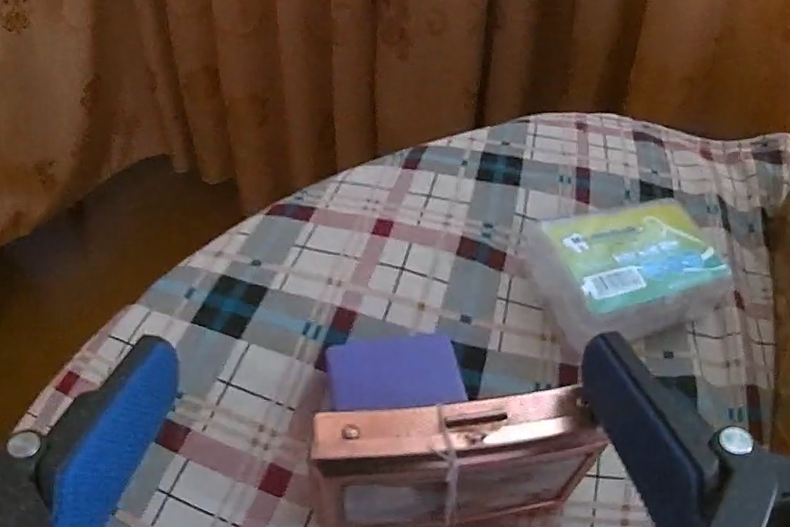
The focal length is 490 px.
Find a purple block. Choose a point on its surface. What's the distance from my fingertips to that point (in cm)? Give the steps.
Where the fingertips would meet: at (377, 328), depth ≈ 13.1 cm
Purple block: at (393, 369), depth ≈ 13.7 cm
Ahead = object depth - fingertip depth = 13.7 - 13.1 = 0.6 cm
Right of the fingertips ≈ 0.5 cm
Down from the fingertips ≈ 1.5 cm
Straight-line distance = sqrt(ahead^2 + right^2 + down^2) = sqrt(0.6^2 + 0.5^2 + 1.5^2) = 1.7 cm
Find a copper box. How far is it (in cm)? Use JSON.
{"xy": [447, 460], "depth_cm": 9.4}
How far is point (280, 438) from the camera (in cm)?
13.2
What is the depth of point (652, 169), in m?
0.23
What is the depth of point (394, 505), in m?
0.10
